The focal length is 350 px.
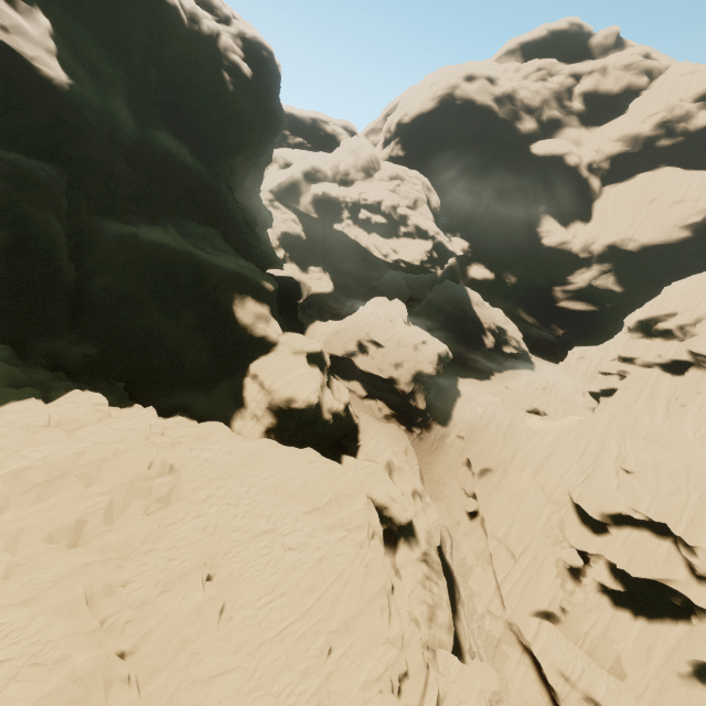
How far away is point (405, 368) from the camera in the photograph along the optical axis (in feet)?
146

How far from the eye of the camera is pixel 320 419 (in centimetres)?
2689

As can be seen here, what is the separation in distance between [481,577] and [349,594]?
64.4 feet

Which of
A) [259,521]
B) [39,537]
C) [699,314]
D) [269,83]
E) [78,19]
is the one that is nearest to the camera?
[39,537]

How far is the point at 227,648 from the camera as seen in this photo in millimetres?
12195

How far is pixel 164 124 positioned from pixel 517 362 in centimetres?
6153

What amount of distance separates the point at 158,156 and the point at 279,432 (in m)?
25.9

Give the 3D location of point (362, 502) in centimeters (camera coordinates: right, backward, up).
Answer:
(59, -2209, -936)

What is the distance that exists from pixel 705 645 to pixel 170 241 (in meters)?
45.0

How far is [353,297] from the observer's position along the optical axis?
67312 mm

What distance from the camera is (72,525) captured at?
13.4 m

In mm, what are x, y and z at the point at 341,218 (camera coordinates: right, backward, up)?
(-2166, -66000, 25059)

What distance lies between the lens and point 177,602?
12430 mm

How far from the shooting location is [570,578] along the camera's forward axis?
2712 centimetres

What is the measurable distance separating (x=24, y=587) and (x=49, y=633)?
6.17 ft

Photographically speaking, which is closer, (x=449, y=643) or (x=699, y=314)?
(x=449, y=643)

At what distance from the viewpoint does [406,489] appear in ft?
96.1

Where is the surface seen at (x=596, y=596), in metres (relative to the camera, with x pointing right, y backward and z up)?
(17.92, -26.00, -17.92)

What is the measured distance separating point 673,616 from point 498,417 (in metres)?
21.4

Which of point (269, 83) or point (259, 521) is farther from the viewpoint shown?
point (269, 83)

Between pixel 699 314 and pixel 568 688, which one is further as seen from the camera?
pixel 699 314

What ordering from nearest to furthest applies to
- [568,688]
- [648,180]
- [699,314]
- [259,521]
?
[259,521]
[568,688]
[699,314]
[648,180]

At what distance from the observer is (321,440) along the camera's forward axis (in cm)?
3391
